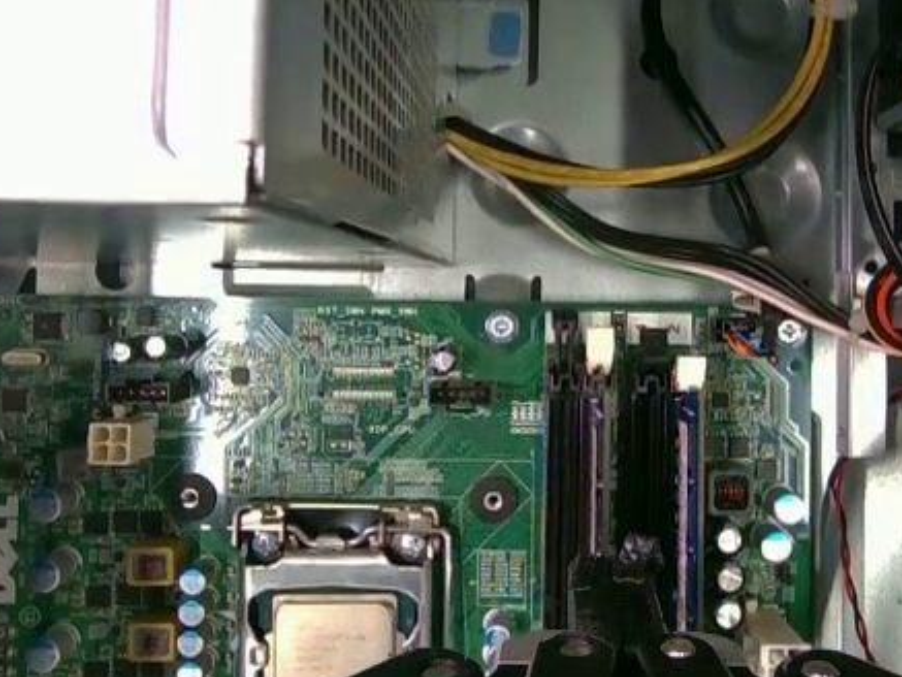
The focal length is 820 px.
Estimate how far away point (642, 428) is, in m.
0.197
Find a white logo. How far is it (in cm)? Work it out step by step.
Position in the image: (1, 558)
Endpoints: (1, 504), (1, 603)
Span in pixels = 603 - 504 = 99 px
Physical span ≈ 2.4 cm
Distance from the camera = focal length × physical span / span in pixels = 820 × 2.4 / 99 = 19.9 cm
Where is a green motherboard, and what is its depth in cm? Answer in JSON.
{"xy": [124, 465], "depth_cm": 19.1}
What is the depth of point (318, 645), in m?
0.196
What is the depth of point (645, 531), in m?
0.195
